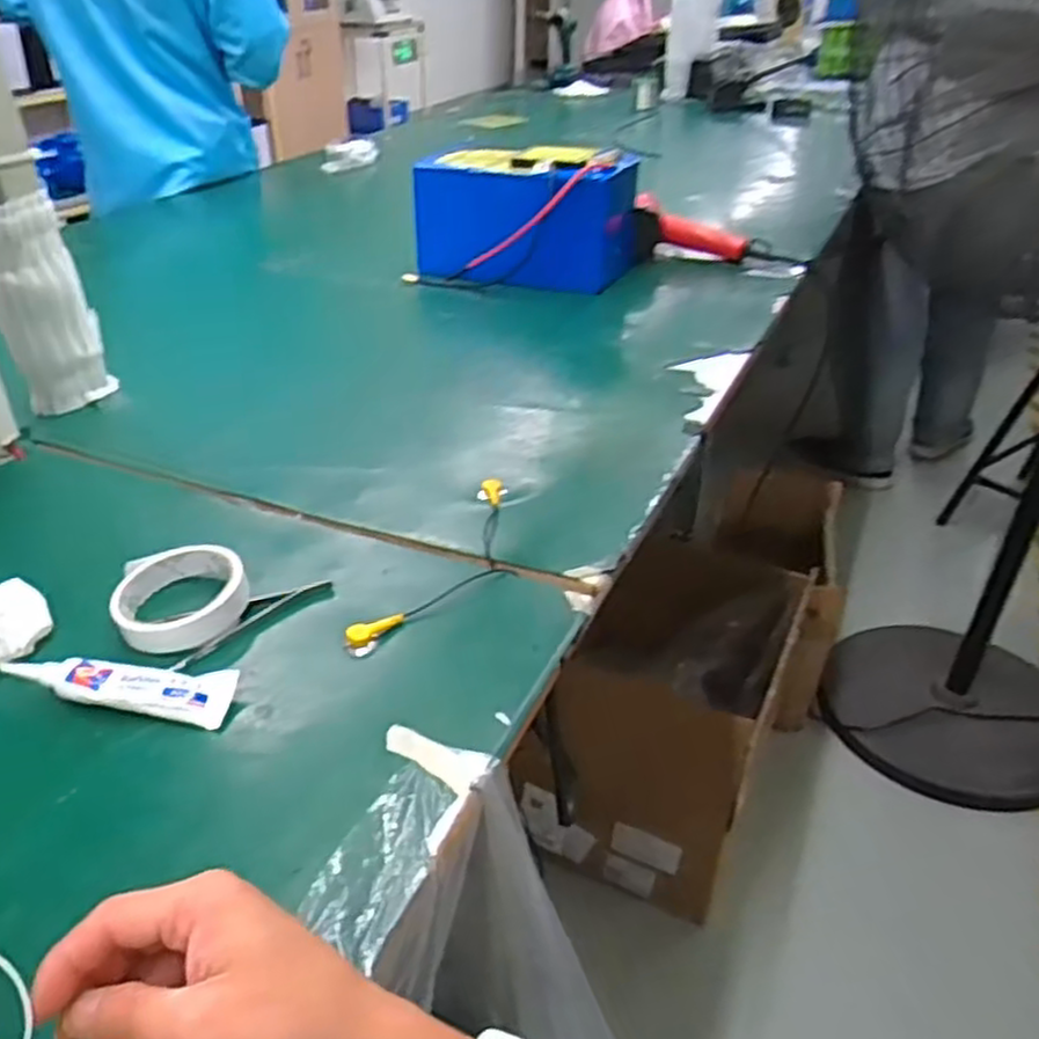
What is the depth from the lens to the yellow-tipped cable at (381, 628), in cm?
62.3
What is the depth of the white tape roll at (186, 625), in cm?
59.4
